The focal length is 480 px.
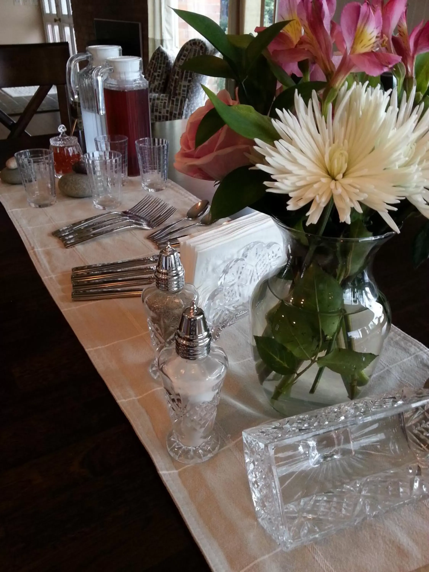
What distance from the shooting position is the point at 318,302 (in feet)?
1.21

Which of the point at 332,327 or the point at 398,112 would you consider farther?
the point at 332,327

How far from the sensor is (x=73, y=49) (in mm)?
4969

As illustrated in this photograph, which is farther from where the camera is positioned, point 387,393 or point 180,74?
point 180,74

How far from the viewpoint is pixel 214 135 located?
352 mm

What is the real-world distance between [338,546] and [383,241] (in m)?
0.22

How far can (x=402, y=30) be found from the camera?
0.32 meters

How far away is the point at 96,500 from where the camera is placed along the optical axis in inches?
14.5

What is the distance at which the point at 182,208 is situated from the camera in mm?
875

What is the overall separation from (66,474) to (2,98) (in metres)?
5.37

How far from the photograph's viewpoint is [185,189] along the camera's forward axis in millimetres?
961

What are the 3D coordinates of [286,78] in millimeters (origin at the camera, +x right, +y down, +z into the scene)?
(49, -142, 325)

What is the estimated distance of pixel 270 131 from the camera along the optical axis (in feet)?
1.02

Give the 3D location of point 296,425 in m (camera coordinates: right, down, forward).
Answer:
(0.07, 0.11, 0.38)

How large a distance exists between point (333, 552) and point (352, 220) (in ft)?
0.77

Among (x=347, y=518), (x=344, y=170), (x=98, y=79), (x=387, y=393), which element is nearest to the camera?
(x=344, y=170)

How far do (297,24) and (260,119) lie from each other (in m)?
0.07

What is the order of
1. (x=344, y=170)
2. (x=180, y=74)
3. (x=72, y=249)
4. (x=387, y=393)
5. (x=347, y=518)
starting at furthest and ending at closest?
1. (x=180, y=74)
2. (x=72, y=249)
3. (x=387, y=393)
4. (x=347, y=518)
5. (x=344, y=170)

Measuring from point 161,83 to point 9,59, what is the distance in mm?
1523

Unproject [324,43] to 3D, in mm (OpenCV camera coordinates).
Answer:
(68, -150, 296)

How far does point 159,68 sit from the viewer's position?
284 cm

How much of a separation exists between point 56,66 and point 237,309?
4.38 feet

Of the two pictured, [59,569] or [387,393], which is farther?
[387,393]
